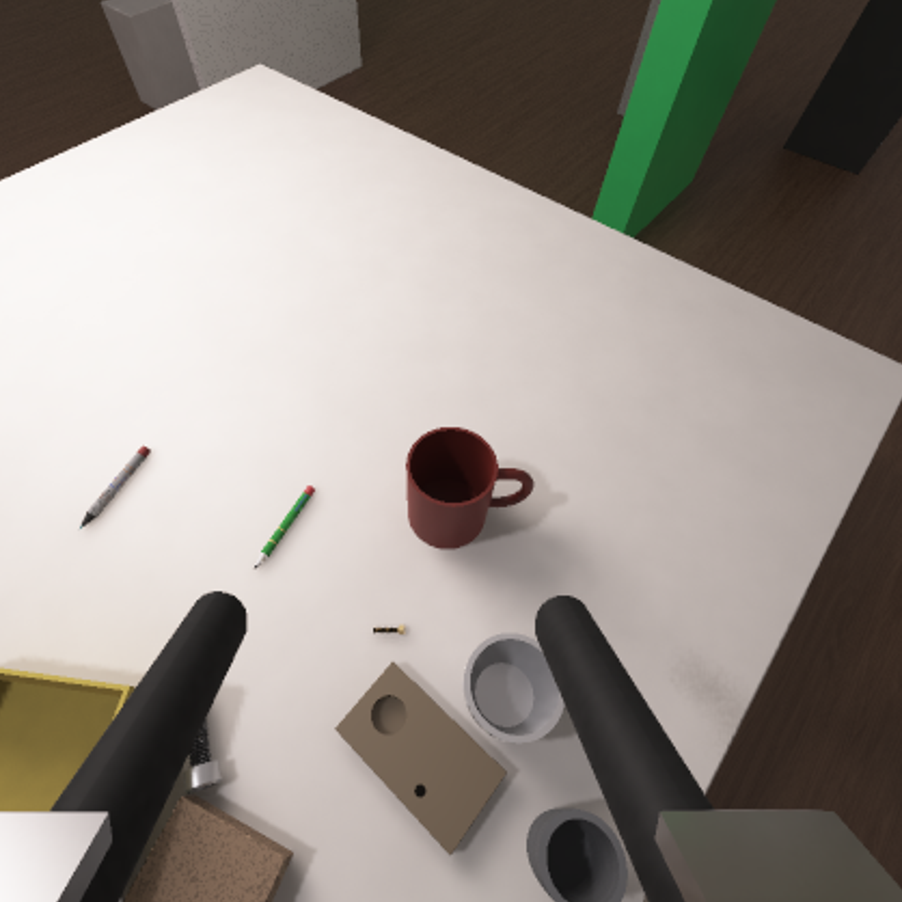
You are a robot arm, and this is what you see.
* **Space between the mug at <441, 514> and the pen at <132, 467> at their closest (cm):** 27.5
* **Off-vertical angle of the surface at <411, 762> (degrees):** 90
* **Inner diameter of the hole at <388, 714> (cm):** 2.7
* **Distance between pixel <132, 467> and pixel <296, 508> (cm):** 17.7
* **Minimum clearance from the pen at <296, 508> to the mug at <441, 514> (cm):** 9.4
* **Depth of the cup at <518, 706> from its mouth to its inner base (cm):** 5.1
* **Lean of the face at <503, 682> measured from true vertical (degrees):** 90
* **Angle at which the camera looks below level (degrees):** 58
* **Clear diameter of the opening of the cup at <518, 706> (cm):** 6.4
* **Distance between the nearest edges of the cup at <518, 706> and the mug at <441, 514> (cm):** 9.2
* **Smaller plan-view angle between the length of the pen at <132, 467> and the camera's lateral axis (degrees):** 68
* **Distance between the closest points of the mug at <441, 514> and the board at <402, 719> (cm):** 10.9
